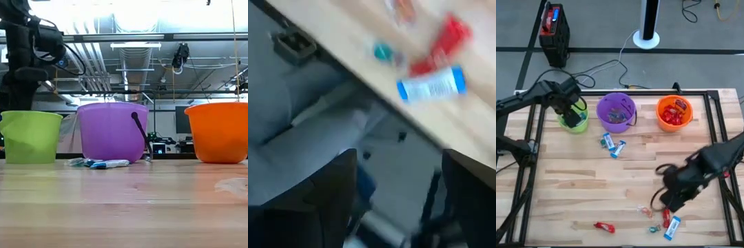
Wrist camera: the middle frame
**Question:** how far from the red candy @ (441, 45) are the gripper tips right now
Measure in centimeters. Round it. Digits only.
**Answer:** 22

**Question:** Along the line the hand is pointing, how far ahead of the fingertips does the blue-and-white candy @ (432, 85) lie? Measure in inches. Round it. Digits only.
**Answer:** 9

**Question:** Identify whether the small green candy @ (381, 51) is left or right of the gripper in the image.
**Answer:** left

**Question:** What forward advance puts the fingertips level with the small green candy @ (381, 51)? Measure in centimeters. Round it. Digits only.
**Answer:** 24

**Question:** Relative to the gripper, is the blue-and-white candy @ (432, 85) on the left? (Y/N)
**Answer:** N

